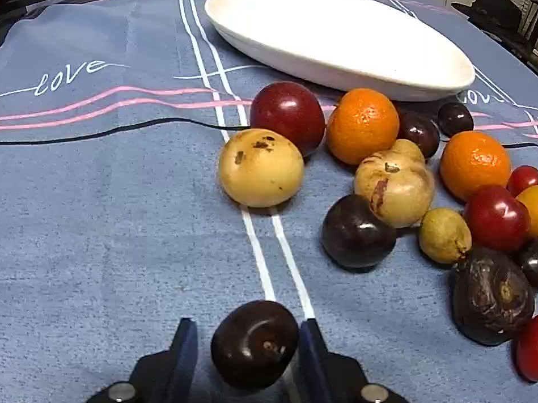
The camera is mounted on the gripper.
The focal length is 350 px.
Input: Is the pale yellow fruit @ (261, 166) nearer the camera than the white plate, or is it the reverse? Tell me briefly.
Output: Should be the pale yellow fruit.
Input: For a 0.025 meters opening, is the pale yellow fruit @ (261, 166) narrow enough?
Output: Nope
